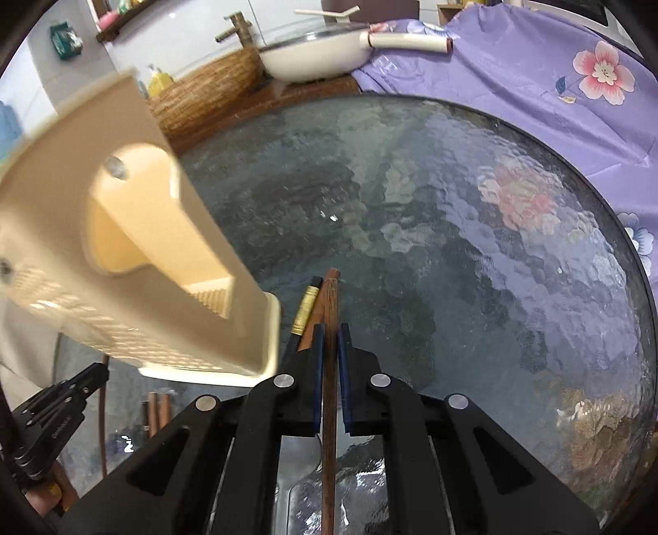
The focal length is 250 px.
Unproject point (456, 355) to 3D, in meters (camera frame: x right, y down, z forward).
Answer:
(0.072, 0.050, 0.122)

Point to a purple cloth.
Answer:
(535,82)

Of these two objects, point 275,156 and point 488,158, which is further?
point 275,156

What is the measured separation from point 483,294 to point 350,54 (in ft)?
1.802

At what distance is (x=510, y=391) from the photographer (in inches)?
3.94

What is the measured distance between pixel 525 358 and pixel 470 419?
9.2cm

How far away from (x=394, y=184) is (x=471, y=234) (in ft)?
0.271

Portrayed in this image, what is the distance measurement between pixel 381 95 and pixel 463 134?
193 millimetres

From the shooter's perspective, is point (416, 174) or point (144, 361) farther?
point (416, 174)

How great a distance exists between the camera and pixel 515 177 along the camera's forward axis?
18.3 cm

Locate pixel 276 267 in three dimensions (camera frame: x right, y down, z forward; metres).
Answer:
(-0.040, 0.002, 0.189)

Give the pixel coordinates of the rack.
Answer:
[123,255]

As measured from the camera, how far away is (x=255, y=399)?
6.5 cm

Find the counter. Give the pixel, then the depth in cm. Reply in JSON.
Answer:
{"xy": [473, 247], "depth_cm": 15.7}

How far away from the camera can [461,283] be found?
145 mm

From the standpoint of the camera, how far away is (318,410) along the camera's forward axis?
6.8cm

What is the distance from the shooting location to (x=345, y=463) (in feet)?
0.337

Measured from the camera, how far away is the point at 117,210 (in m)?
0.095

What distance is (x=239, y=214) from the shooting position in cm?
24.0

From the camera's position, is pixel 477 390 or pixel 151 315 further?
pixel 477 390
